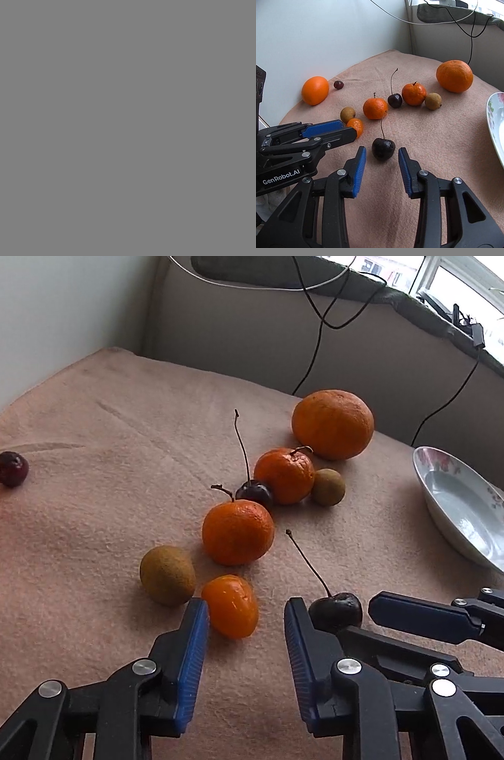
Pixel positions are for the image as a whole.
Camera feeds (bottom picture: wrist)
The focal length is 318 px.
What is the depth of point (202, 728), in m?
0.105
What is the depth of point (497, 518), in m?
0.283
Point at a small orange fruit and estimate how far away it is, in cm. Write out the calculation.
Pixel: (230, 606)
Endpoints: (220, 576), (245, 637)
Span in pixels = sqrt((245 - 220)^2 + (637 - 576)^2) = 66 px
Real span ≈ 2.9 cm
Depth = focal length * real span / span in pixels = 318 * 2.9 / 66 = 14.0 cm
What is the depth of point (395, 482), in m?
0.285
